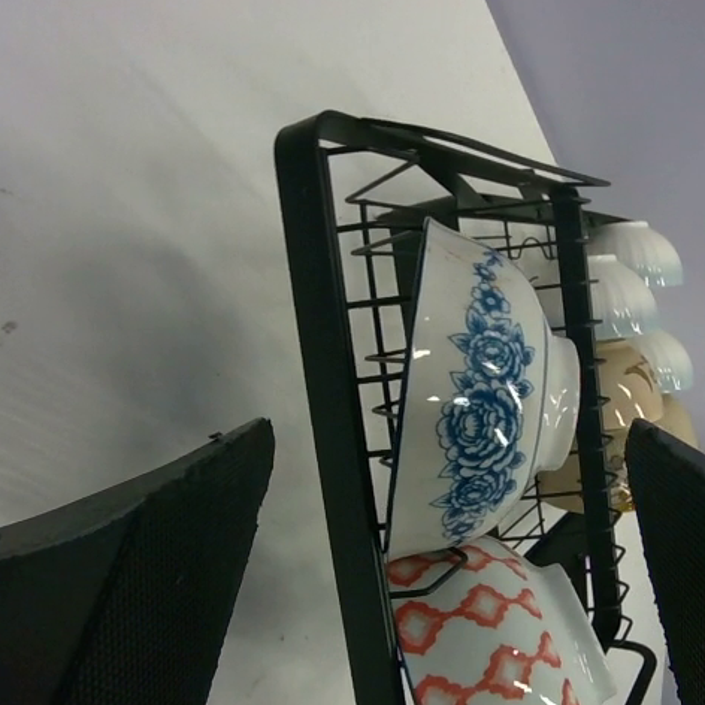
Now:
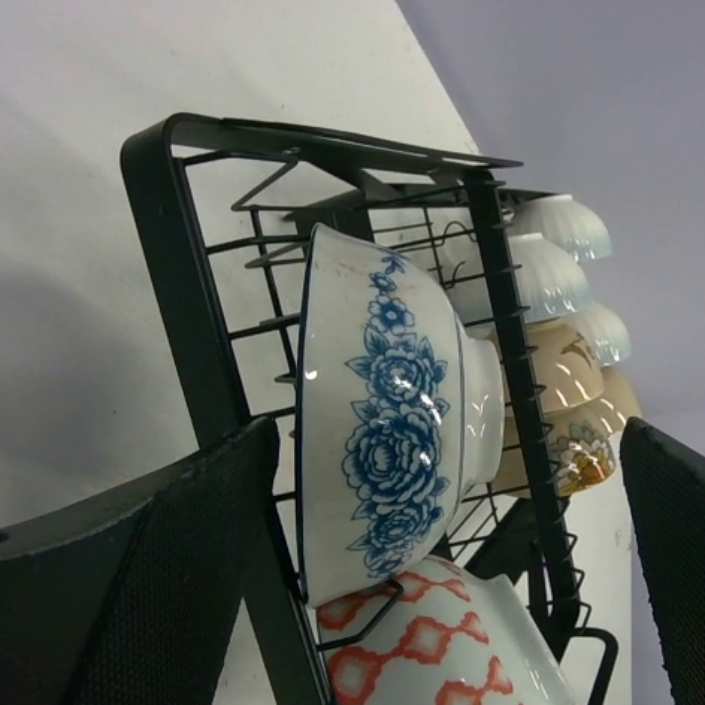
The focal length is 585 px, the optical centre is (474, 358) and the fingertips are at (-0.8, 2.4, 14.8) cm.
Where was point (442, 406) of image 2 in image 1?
[527, 387]
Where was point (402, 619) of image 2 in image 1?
[464, 584]
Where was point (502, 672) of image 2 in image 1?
[552, 647]
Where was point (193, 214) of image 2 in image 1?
[330, 197]
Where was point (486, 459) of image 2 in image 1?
[557, 448]
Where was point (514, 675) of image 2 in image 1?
[563, 653]
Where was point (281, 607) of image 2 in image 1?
[362, 553]
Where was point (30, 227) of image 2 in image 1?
[171, 205]
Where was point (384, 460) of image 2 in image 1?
[473, 427]
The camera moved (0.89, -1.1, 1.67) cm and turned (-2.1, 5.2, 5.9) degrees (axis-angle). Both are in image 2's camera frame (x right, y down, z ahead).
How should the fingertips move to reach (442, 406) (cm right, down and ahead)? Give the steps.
Match in image 1: (527, 387)
Lens distortion: small
Corrected for the turn = (527, 387) rotated by (2.1, -5.2, -5.9) degrees = (475, 363)
Disparity in y = 363 − 406 = -43 px
Pixels from centre = 363 − 358 = 5 px
Depth = (focal length × move down − pixels from centre × move ahead) ÷ disparity = (585 × (-1.1) − 5 × 1.67) ÷ (-43) = (-643.5 − 8.35) ÷ (-43) = -651.85 ÷ (-43) = 15.2 cm
Right of the camera = (x − centre x) × depth ÷ focal length = (442 − 474) × 15.2 ÷ 585 = -0.8 cm
Down from the camera = (y − centre y) × depth ÷ focal length = (406 − 358) × 15.2 ÷ 585 = 1.2 cm
From the fingertips = (right, down, depth) − fingertips = (-0.8, 1.2, 15.2) − (-0.8, 2.4, 14.8) = (0.0, -1.2, 0.4) cm
Between the fingers? maybe
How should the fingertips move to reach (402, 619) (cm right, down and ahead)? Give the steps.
Match in image 1: (464, 584)
Lens distortion: small
Corrected for the turn = (464, 584) rotated by (2.1, -5.2, -5.9) degrees = (433, 563)
Disparity in y = 563 − 619 = -56 px
Pixels from centre = 563 − 358 = 205 px
Depth = (focal length × move down − pixels from centre × move ahead) ÷ disparity = (585 × (-1.1) − 205 × 1.67) ÷ (-56) = (-643.5 − 342.35) ÷ (-56) = -985.85 ÷ (-56) = 17.6 cm
Right of the camera = (x − centre x) × depth ÷ focal length = (402 − 474) × 17.6 ÷ 585 = -2.2 cm
Down from the camera = (y − centre y) × depth ÷ focal length = (619 − 358) × 17.6 ÷ 585 = 7.9 cm
From the fingertips = (right, down, depth) − fingertips = (-2.2, 7.9, 17.6) − (-0.8, 2.4, 14.8) = (-1.4, 5.5, 2.8) cm
Between the fingers? no
